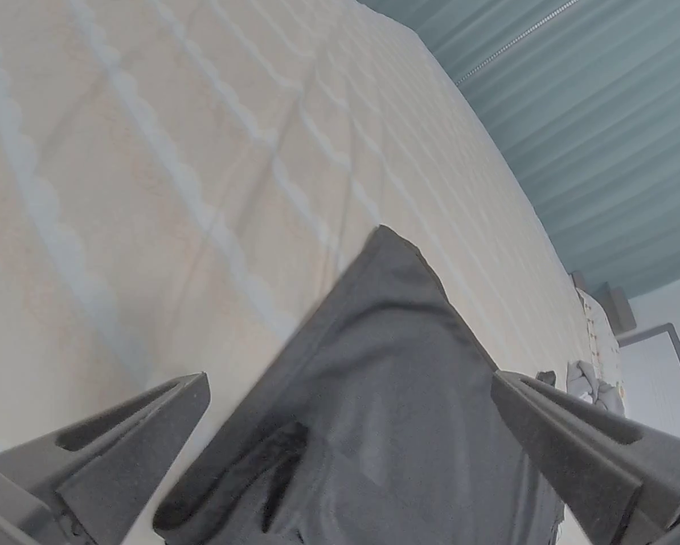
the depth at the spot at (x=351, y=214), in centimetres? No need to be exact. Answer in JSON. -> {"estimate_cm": 25}
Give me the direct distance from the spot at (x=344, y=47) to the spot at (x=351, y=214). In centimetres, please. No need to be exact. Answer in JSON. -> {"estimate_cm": 34}
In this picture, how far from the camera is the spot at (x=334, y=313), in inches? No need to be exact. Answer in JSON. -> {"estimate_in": 8}
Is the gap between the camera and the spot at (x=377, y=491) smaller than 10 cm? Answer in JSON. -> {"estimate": false}
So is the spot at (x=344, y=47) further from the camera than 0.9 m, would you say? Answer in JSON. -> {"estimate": false}
